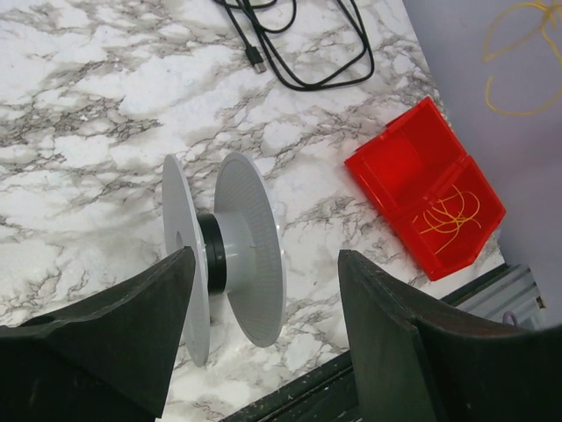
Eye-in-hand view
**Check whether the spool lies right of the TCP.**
No

